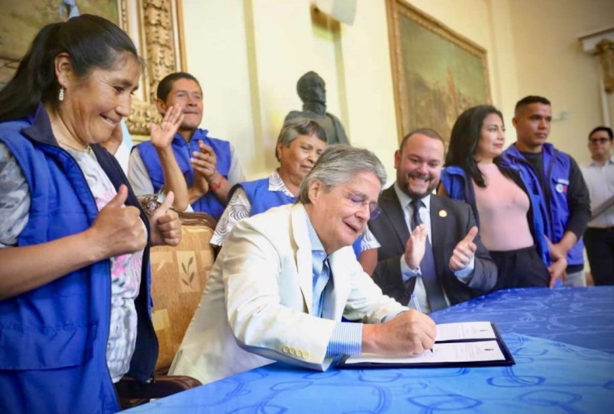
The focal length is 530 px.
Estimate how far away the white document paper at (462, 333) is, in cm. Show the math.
Endpoints: (436, 333), (494, 330)
True size: about 17.0 cm
Apparent size = sqrt((494 - 436)^2 + (333 - 330)^2) = 58 px
Distance from the camera = focal length * true size / apparent size = 530 * 17.0 / 58 = 155.3 cm
